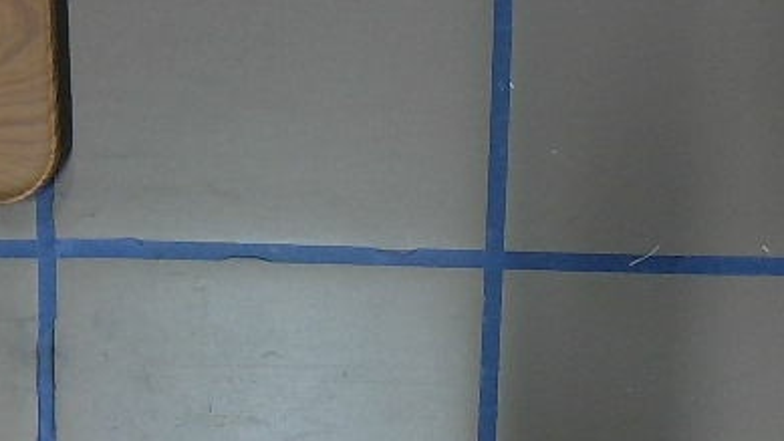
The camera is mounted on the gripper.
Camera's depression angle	86°
